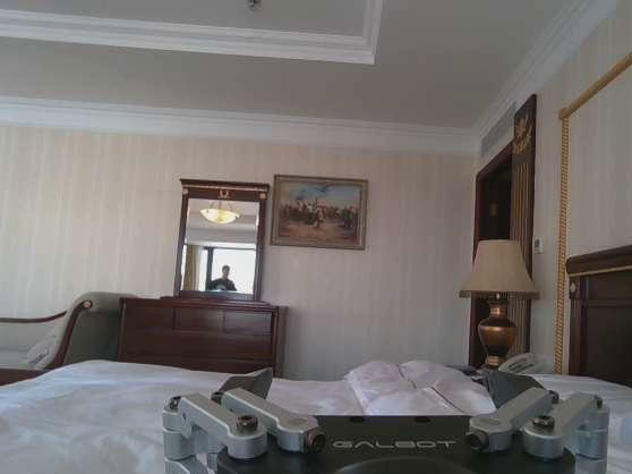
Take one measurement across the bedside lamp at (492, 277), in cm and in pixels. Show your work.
Physical span: about 56.2 cm
Edges: (479, 241), (515, 337)
Span in pixels = sqrt((515 - 479)^2 + (337 - 241)^2) = 103 px
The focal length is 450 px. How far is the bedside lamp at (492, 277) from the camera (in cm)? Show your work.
Depth = focal length * physical span / span in pixels = 450 * 56.2 / 103 = 245.5 cm
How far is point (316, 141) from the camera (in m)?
3.79
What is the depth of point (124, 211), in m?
3.69
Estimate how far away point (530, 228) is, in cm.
261.4
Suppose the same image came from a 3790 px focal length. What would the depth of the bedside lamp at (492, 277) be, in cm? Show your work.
Depth = focal length * physical span / span in pixels = 3790 * 56.2 / 103 = 2067.9 cm
